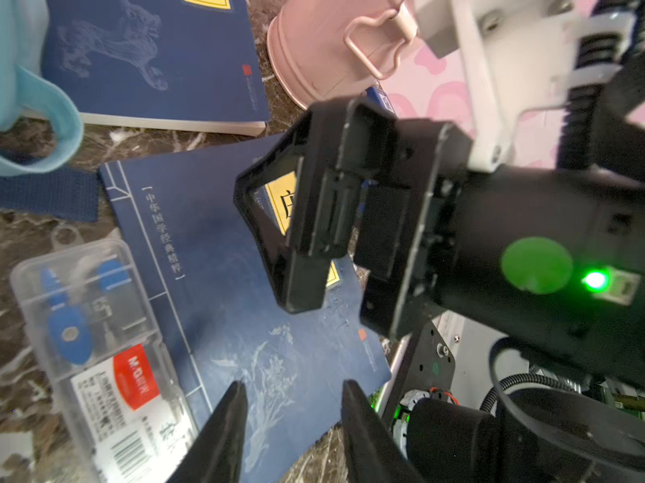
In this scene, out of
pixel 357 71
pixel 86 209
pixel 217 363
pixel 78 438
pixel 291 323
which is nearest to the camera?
pixel 78 438

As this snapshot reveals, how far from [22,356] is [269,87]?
217mm

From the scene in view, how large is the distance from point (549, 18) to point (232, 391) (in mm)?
154

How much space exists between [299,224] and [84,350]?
10.8 centimetres

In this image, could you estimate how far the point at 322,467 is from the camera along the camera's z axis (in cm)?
19.5

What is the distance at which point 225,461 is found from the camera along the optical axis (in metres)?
0.065

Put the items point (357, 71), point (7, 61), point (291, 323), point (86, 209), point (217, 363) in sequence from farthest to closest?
point (357, 71), point (291, 323), point (217, 363), point (86, 209), point (7, 61)

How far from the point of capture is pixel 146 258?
5.15 inches

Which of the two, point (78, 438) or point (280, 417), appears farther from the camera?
point (280, 417)

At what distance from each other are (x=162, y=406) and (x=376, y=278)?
11.8 cm

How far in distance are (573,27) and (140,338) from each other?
7.85 inches

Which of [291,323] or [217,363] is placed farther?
[291,323]

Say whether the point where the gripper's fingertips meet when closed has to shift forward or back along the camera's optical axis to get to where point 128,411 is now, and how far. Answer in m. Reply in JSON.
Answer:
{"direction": "forward", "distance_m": 0.019}

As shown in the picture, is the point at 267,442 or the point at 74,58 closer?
the point at 74,58

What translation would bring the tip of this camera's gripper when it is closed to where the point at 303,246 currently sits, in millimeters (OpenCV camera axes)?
(5, -49, -7)

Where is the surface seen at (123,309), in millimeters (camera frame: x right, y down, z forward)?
(-94, 30, 118)

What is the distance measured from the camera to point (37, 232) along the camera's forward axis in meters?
0.109

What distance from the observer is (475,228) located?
0.310 feet

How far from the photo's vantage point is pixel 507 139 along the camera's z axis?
0.098 meters

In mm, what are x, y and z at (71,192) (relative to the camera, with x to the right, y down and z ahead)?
(-121, -22, 117)

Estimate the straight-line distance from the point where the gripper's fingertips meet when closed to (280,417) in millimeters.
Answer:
90

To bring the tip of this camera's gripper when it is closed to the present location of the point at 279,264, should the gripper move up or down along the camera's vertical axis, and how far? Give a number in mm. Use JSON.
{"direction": "up", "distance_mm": 43}

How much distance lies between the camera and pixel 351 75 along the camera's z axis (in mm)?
208

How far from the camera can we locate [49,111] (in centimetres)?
9.1

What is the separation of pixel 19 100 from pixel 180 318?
0.349 ft

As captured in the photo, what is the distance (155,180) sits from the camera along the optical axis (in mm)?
138

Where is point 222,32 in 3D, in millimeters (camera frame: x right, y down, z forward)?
(-68, -131, 174)
